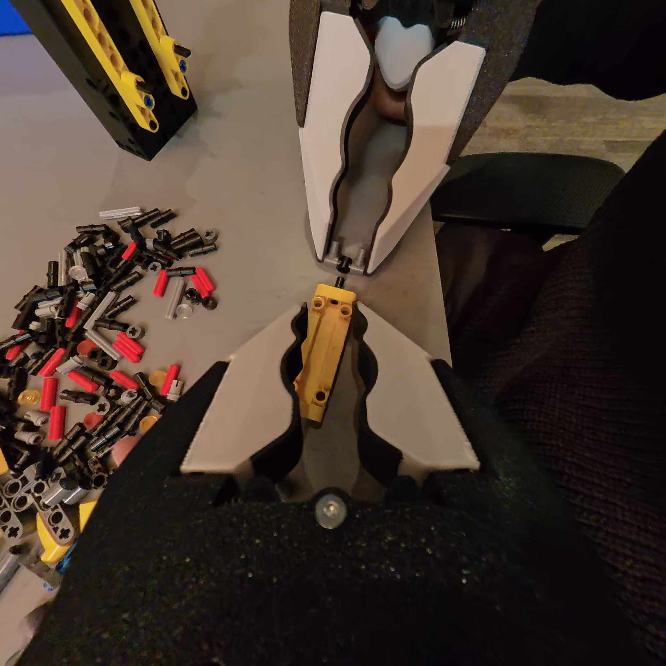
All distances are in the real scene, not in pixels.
How much is the distance from pixel [37, 2] to pixel [606, 86]? Reply in plain English.
Best guess: 35.7cm.
Does pixel [662, 44] sit beyond the 7.6cm mark from the camera?
yes
Looking at this photo, is pixel [289, 292] or pixel [245, 92] farther from where the picture was taken? Reply in plain English.
Pixel [245, 92], by depth.
